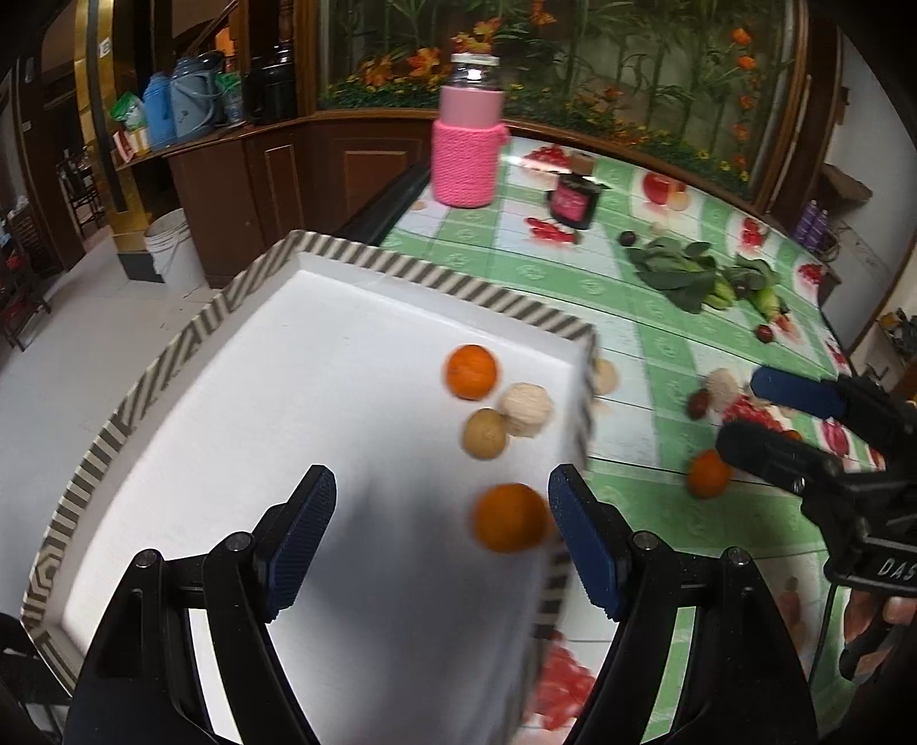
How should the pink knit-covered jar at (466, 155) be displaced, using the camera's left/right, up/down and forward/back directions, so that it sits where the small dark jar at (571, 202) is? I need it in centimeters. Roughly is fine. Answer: right by 12, down by 4, forward by 3
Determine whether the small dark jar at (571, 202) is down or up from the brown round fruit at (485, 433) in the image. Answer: up
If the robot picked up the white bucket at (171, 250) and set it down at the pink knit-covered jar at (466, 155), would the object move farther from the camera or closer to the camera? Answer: closer
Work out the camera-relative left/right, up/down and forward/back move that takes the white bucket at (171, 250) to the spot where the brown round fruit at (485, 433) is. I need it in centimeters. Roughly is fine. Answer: right by 129, down by 62, back by 105
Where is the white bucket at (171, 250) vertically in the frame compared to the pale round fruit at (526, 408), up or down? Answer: up
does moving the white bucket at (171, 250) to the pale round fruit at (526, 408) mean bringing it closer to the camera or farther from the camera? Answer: closer
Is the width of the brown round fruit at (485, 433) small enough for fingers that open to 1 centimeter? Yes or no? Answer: No
